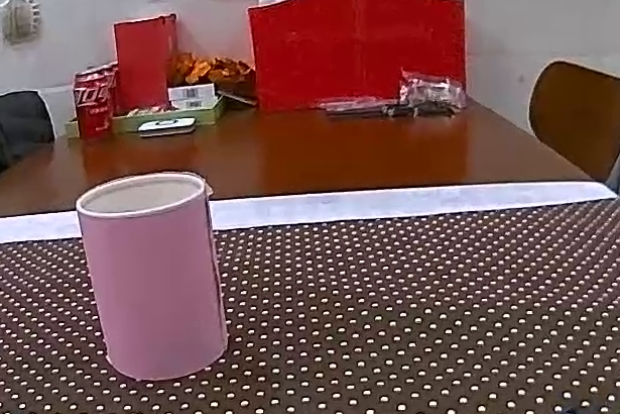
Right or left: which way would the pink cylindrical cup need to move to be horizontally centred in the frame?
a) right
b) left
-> a
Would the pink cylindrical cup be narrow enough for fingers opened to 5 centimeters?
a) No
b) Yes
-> a
